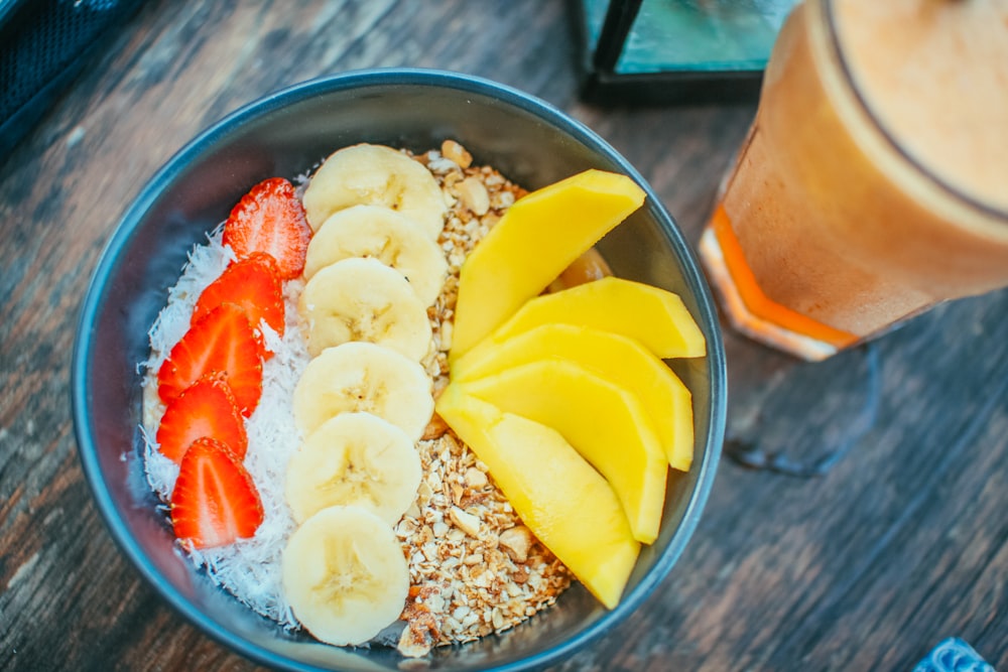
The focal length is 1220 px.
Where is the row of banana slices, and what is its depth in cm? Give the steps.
Pixel: (360, 390)
Opposite edges: (340, 644), (380, 148)
Apparent size = √((380 - 340)² + (644 - 148)²) = 498 px
True size ≈ 12.2 cm
Depth = focal length · true size / apparent size = 1220 · 12.2 / 498 = 29.9 cm
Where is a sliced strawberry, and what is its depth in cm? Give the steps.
Pixel: (214, 497)
Opposite edges: (205, 437), (221, 545)
Apparent size = √((221 - 205)² + (545 - 437)²) = 109 px
True size ≈ 2.6 cm
Depth = focal length · true size / apparent size = 1220 · 2.6 / 109 = 29.1 cm
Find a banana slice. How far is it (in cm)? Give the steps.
Pixel: (375, 186)
Opposite edges: (311, 179), (444, 195)
Apparent size = √((444 - 311)² + (195 - 179)²) = 134 px
True size ≈ 3.4 cm
Depth = focal length · true size / apparent size = 1220 · 3.4 / 134 = 31.0 cm
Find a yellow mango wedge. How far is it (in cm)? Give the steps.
Pixel: (607, 366)
Opposite edges: (478, 346), (691, 408)
Apparent size = √((691 - 478)² + (408 - 346)²) = 222 px
True size ≈ 5.3 cm
Depth = focal length · true size / apparent size = 1220 · 5.3 / 222 = 29.1 cm
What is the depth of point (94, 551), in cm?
31.4
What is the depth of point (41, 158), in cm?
32.7
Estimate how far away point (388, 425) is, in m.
0.294
